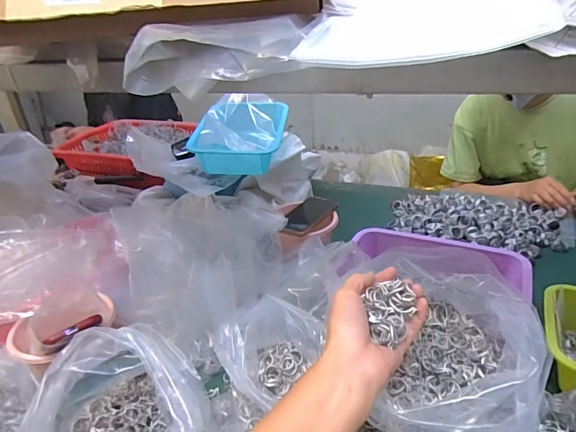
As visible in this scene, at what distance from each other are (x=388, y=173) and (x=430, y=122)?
29.1 cm

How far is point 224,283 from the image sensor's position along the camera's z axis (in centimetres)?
61.6

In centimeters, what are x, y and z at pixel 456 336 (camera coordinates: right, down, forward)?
(18.1, 12.9, 43.9)

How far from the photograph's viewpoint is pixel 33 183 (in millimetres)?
906

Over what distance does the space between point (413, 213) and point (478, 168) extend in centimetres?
38.0

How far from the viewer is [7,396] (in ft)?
1.73

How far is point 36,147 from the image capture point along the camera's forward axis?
98.7cm

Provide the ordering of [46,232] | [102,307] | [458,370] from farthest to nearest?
[46,232] > [102,307] > [458,370]

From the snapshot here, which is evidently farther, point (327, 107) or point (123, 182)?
point (327, 107)

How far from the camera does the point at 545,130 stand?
1.07 m

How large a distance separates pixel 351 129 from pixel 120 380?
70.53 inches

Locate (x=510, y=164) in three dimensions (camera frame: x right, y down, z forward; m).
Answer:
(0.628, -0.146, 1.160)

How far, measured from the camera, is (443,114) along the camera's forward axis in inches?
70.57

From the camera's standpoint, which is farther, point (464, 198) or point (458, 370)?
point (464, 198)

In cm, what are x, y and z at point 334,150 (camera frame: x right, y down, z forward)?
(24.9, -34.7, 217.8)

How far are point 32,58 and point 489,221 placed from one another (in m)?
0.83

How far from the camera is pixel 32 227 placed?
32.00 inches

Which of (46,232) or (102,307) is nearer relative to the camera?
(102,307)

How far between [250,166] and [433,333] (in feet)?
1.73

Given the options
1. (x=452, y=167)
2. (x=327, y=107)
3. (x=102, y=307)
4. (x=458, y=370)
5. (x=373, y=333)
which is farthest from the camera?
(x=327, y=107)

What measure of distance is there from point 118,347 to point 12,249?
0.41 metres

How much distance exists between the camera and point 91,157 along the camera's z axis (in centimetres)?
126.3

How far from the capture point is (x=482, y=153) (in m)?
1.18
